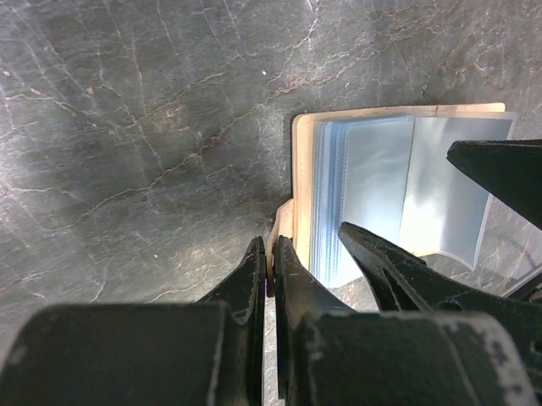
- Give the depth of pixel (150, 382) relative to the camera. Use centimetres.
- about 3.0 centimetres
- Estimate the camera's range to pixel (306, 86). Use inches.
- about 6.2 inches
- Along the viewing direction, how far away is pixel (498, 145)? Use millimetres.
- about 163 millimetres
